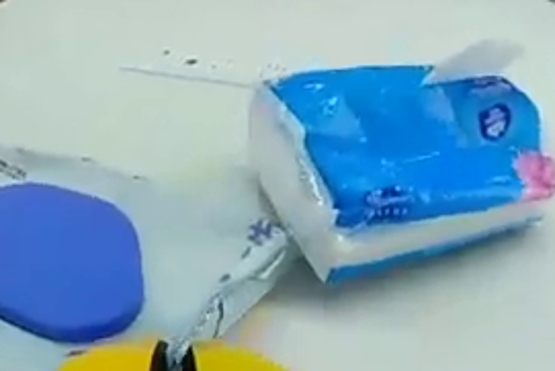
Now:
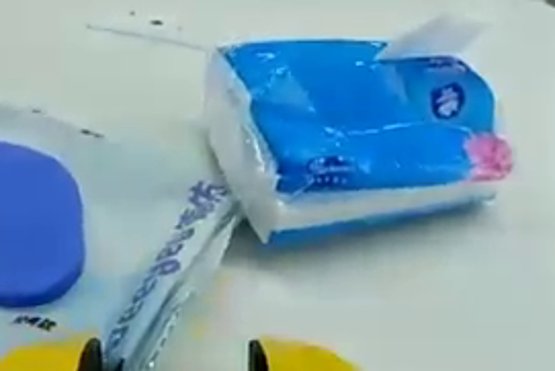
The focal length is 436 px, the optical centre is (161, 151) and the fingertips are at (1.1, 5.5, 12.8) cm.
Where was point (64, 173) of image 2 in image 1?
[120, 216]
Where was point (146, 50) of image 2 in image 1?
[183, 89]
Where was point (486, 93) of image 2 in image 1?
[531, 110]
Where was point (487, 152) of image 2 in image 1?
[535, 171]
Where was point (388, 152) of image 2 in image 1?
[441, 178]
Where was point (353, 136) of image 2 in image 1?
[406, 164]
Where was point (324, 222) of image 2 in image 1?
[385, 256]
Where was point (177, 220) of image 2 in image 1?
[238, 259]
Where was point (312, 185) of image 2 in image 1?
[372, 218]
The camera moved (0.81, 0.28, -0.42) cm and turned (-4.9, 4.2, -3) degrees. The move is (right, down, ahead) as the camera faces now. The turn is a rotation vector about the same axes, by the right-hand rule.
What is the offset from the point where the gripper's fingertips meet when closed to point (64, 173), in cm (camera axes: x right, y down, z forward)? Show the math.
Same point in image 1: (120, 216)
Lens distortion: too large to triangulate
Depth by eye ~ 19.3 cm
Right of the camera = (x - centre x) * depth / focal length = (64 - 161) * 19.3 / 436 = -4.3 cm
Down from the camera = (y - centre y) * depth / focal length = (173 - 151) * 19.3 / 436 = 1.0 cm
From the fingertips = (right, down, depth) - fingertips = (-4.3, 1.0, 19.3) - (1.1, 5.5, 12.8) = (-5.4, -4.5, 6.5) cm
Between the fingers? no
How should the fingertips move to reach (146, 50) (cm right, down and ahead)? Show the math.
Same point in image 1: (183, 89)
Lens distortion: small
With the camera's turn undone = (183, 89) rotated by (4.9, -4.2, 3) degrees = (155, 51)
Disparity in x = 155 - 146 = 9 px, too small to triangulate
Depth by eye ~ 33.1 cm
Right of the camera = (x - centre x) * depth / focal length = (146 - 161) * 33.1 / 436 = -1.1 cm
Down from the camera = (y - centre y) * depth / focal length = (50 - 151) * 33.1 / 436 = -7.7 cm
From the fingertips = (right, down, depth) - fingertips = (-1.1, -7.7, 33.1) - (1.1, 5.5, 12.8) = (-2.2, -13.2, 20.3) cm
Between the fingers? no
